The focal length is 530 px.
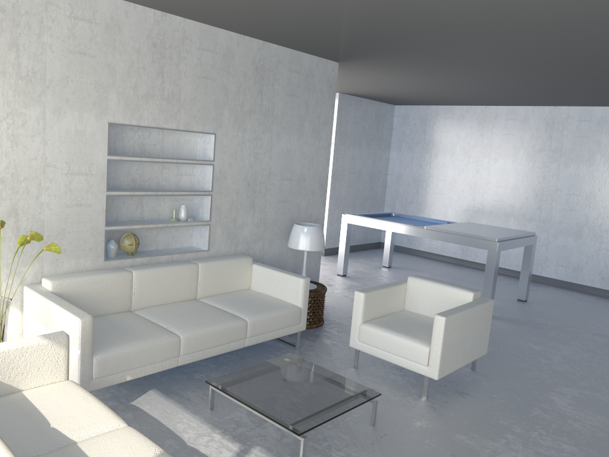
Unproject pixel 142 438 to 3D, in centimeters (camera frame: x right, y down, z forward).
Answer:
(-66, 86, 216)

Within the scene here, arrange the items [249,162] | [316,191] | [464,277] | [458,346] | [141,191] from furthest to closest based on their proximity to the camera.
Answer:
[464,277] → [316,191] → [249,162] → [141,191] → [458,346]

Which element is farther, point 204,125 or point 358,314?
point 204,125

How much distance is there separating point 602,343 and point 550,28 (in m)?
3.23

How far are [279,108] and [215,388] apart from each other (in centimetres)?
267

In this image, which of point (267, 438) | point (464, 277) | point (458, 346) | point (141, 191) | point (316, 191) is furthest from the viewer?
point (464, 277)

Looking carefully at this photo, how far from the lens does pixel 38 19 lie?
323 centimetres

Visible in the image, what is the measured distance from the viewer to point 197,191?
430 cm

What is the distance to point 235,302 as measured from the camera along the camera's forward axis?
411cm

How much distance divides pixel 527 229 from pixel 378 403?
5.15 meters

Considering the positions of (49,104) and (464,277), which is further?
(464,277)

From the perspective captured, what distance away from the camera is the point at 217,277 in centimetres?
429

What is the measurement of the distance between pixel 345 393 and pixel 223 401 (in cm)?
78

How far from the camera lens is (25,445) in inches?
80.3

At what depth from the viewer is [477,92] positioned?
661 centimetres

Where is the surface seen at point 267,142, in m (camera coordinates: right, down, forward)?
(-0.33, -0.78, 4.78)

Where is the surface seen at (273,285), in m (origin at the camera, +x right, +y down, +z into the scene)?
(-0.26, 0.48, 4.40)

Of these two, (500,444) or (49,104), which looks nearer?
(500,444)

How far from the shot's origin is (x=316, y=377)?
3322 millimetres

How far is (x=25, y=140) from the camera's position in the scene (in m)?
3.28

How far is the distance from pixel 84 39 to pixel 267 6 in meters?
1.22

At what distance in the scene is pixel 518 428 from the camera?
3.29 metres

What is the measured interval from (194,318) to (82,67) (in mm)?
1831
